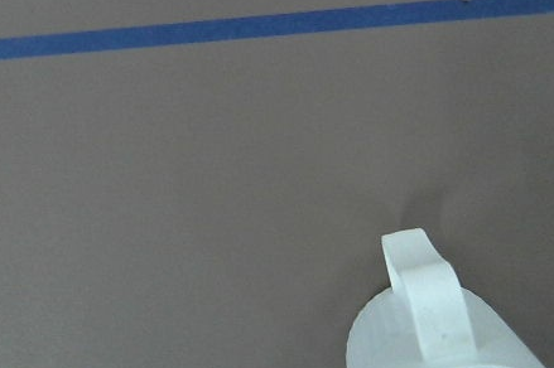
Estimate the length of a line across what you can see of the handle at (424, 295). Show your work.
Physical size ~ 1.9 cm
Endpoints: (406, 303), (459, 283)
Apparent size = sqrt((459 - 406)**2 + (303 - 283)**2) = 57 px
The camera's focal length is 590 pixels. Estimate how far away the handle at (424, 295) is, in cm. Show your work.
Distance from the camera = focal length * physical size / apparent size = 590 * 1.9 / 57 = 19.7 cm
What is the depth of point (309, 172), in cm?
27.9
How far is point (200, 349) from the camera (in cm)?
29.3
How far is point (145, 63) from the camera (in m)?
0.282
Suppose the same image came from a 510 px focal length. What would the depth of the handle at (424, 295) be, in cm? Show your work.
Distance from the camera = focal length * physical size / apparent size = 510 * 1.9 / 57 = 17.0 cm
